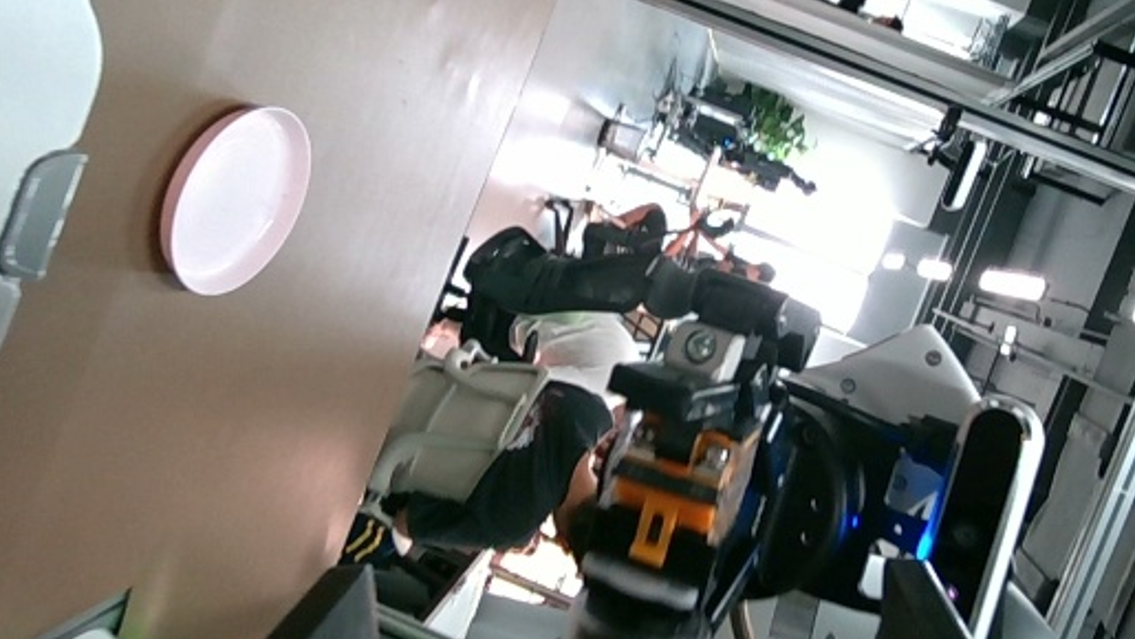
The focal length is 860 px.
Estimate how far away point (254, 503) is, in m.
1.11
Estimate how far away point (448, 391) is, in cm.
237.4
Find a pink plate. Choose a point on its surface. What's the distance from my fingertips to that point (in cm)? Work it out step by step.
Where the fingertips would meet: pixel (634, 578), depth ~ 16.4 cm
Pink plate: pixel (236, 190), depth ~ 80.7 cm
Forward = object depth - fingertip depth = 80.7 - 16.4 = 64.3 cm
Right of the fingertips ~ -41.9 cm
Down from the fingertips ~ -12.4 cm
Total distance = sqrt(forward**2 + right**2 + down**2) = sqrt(64.3**2 + (-41.9)**2 + (-12.4)**2) = 77.7 cm
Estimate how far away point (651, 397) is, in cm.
26.5
